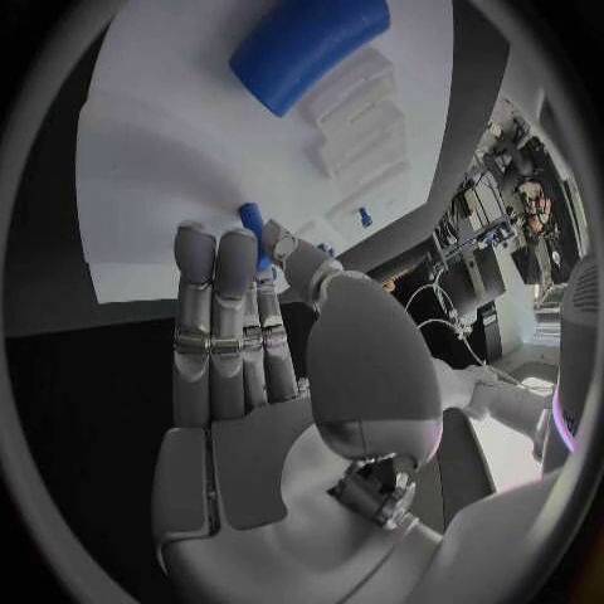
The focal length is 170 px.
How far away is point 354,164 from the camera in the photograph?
0.132m

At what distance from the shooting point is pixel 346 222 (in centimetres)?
22.7

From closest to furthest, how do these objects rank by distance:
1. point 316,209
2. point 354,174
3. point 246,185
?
point 246,185 < point 354,174 < point 316,209

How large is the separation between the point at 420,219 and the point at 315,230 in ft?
1.019

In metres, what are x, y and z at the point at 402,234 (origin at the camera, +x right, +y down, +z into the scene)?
(0.284, -0.144, 0.396)

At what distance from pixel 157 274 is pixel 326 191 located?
0.675 feet

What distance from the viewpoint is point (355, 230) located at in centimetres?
26.5

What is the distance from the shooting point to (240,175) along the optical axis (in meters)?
0.109

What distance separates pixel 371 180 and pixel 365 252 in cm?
29.1

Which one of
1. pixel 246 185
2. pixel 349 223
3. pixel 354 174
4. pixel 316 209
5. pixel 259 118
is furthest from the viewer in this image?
pixel 349 223

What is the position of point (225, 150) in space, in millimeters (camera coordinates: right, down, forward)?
(-46, -78, 87)

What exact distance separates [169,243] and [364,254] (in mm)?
446

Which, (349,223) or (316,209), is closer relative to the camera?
(316,209)

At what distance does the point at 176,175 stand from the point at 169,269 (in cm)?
11.4

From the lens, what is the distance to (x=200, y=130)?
68 mm

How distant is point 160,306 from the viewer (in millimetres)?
242

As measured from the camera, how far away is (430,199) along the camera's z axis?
0.248m

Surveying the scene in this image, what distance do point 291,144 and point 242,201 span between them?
0.057 m

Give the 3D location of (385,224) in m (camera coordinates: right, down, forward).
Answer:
(0.168, -0.116, 0.284)

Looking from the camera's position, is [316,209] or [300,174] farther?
[316,209]

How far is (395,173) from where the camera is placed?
15.3 centimetres

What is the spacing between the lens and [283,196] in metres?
0.147

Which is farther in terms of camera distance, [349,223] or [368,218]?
[349,223]
